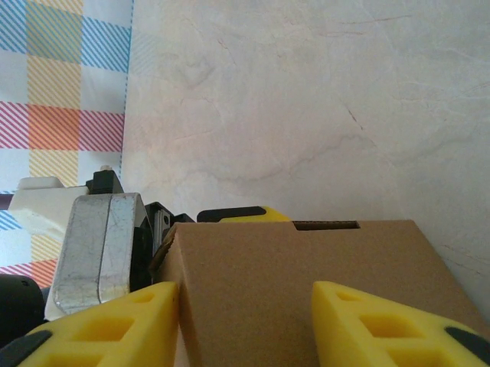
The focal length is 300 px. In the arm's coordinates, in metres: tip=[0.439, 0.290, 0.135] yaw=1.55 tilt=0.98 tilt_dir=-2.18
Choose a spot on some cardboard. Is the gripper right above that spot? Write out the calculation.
Cardboard: pixel (246, 275)
Where the gripper would land: (246, 297)
Offset right in the picture ~ -0.005 m
Offset up in the picture ~ 0.005 m
Picture right, in the arm's axes = (cos(yaw), sin(yaw)) = (cos(1.55), sin(1.55)) = (0.021, 1.000)
Picture up, in the arm's axes = (-sin(yaw), cos(yaw)) = (-1.000, 0.021)
Move = offset right * picture right + offset up * picture up = -0.005 * (0.021, 1.000) + 0.005 * (-1.000, 0.021) = (-0.005, -0.005) m
Goal = tip + move = (0.439, 0.290) + (-0.005, -0.005) = (0.434, 0.285) m
Distance to move = sqrt((-0.005)**2 + (-0.005)**2) = 0.007 m
Lined up (within 0.02 m)? 0.007 < 0.02, so yes
